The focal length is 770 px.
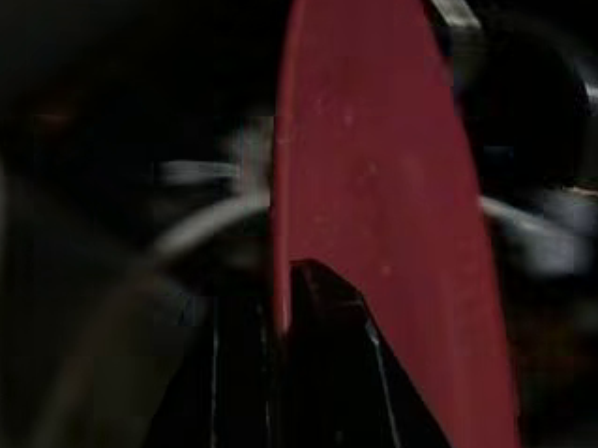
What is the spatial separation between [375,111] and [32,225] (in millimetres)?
300

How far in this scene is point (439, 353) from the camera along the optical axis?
0.240 metres

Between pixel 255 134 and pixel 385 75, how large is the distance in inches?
13.55

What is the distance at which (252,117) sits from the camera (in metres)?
0.552

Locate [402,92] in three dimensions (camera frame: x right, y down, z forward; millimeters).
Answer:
(29, -37, 216)

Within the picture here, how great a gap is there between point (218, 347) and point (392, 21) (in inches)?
5.59

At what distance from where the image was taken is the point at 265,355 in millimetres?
86

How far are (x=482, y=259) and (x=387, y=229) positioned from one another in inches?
2.32

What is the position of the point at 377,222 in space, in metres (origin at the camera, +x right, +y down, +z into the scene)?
(0.021, -0.001, 0.207)

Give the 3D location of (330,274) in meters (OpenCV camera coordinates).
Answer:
(0.004, 0.006, 0.098)

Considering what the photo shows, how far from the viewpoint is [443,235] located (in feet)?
0.788

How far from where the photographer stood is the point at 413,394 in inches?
3.22

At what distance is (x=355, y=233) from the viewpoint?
19.2cm

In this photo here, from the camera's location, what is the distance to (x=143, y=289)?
0.375 m

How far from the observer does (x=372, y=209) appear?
0.668 ft

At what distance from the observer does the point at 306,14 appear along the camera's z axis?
0.486 feet
